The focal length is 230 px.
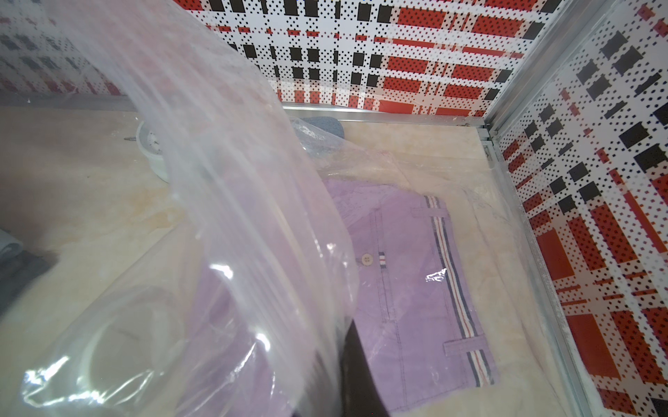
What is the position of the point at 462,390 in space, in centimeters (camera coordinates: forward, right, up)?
(26.2, 14.5, -19.4)

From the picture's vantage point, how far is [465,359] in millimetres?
276

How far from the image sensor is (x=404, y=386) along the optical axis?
0.827 ft

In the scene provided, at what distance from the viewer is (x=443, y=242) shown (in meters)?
0.345

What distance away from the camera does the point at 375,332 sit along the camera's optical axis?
279 mm

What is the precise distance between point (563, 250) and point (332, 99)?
45.6 cm

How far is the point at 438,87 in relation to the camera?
447 mm

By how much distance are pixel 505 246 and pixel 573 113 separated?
7.94 inches

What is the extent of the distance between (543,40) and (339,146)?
347mm

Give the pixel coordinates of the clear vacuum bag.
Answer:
(216, 180)

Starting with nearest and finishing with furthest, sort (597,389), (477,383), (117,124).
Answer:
1. (477,383)
2. (597,389)
3. (117,124)

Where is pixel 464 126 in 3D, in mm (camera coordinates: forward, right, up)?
(480, 268, 153)

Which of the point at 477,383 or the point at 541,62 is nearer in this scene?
the point at 477,383

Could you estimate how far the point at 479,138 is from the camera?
471 millimetres

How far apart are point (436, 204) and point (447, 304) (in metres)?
0.146

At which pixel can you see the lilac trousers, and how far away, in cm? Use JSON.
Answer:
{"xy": [408, 289], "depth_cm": 30.7}

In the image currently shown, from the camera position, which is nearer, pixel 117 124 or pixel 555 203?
pixel 555 203

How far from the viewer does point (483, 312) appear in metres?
0.304

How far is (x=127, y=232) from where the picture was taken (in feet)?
1.082
